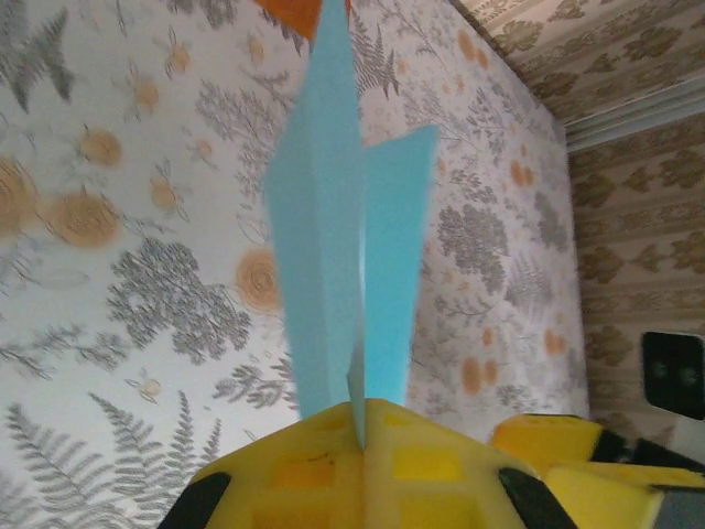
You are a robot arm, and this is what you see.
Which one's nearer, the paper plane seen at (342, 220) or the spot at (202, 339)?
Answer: The paper plane seen at (342, 220) is in front.
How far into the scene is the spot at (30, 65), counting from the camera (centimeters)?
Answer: Its depth is about 20.2 cm.
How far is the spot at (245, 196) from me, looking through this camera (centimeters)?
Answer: About 27.8 cm.
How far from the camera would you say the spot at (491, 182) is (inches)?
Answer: About 21.1 in from the camera.
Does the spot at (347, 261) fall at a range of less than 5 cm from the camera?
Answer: No.
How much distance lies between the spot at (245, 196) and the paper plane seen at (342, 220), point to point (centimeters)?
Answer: That's roughly 17.5 cm.
